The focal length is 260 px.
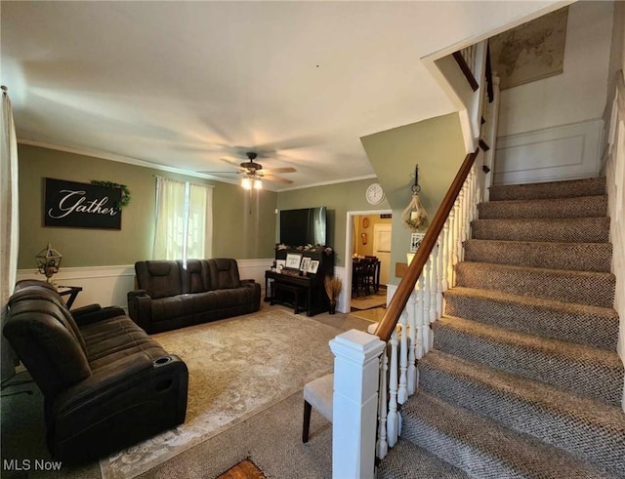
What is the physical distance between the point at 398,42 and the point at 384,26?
0.15 metres

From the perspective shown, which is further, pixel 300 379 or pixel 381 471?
pixel 300 379

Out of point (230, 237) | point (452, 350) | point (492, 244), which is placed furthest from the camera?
point (230, 237)

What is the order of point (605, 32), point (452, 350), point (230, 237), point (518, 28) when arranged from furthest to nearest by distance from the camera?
point (230, 237) → point (518, 28) → point (605, 32) → point (452, 350)

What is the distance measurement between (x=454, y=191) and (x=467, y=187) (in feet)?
1.48

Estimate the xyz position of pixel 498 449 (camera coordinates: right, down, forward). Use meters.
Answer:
(0.82, 0.92, 1.12)

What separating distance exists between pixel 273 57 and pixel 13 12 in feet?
4.38

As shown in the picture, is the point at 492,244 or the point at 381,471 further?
the point at 492,244

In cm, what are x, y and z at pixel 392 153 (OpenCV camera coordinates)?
(85, -92, 274)

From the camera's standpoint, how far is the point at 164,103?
7.29 feet

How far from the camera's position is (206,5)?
1260 millimetres

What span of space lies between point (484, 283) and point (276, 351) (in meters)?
2.41

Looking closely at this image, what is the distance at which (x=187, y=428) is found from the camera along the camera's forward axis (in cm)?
191

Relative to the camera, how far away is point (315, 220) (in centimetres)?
520

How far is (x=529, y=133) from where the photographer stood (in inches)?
117

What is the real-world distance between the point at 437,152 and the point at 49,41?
2.97 metres

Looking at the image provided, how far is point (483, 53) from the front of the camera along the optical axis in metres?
2.21

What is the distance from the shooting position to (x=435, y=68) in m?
1.63

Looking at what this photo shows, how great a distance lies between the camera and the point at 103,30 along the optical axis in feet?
4.74

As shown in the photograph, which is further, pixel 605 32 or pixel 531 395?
pixel 605 32

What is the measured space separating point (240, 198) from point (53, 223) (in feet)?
9.70

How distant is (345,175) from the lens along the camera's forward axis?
15.2ft

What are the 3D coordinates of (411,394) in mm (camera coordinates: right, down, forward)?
(572, 896, 1477)
